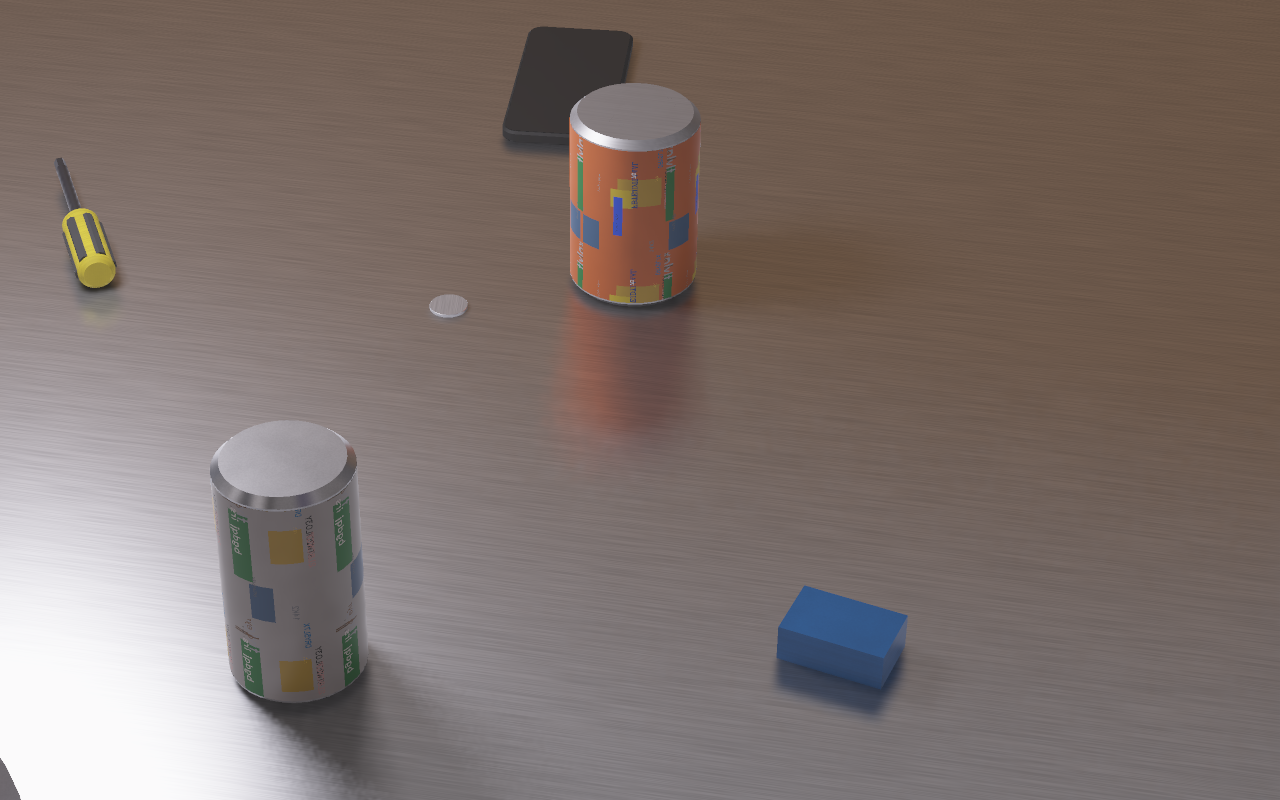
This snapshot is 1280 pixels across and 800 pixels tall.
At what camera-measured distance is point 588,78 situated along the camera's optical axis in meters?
1.697

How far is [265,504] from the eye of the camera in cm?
114.0

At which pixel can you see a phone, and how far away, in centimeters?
(561, 79), 169.5 centimeters

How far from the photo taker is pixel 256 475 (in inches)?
45.38

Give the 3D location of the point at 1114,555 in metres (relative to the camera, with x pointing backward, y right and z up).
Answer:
(-1.310, 0.241, -0.079)

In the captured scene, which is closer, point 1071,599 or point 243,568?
point 243,568

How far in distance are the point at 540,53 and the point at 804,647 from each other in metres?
0.622

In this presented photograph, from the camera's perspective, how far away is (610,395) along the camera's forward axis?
1.418 meters

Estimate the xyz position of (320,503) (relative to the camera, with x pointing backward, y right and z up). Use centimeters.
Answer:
(-114.5, -14.2, -4.6)

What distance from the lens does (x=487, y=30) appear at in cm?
176.8

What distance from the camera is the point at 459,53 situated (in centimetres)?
174.0

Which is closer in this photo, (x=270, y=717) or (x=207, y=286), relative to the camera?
(x=270, y=717)

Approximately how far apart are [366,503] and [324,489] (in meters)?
0.190

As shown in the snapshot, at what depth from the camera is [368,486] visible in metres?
1.348

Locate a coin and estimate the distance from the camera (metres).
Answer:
[448, 306], 1.484 metres

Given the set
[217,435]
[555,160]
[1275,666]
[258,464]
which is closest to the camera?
[258,464]

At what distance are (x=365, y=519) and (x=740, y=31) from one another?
1.921 feet

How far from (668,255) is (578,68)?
27.8 centimetres

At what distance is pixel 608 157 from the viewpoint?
56.39 inches
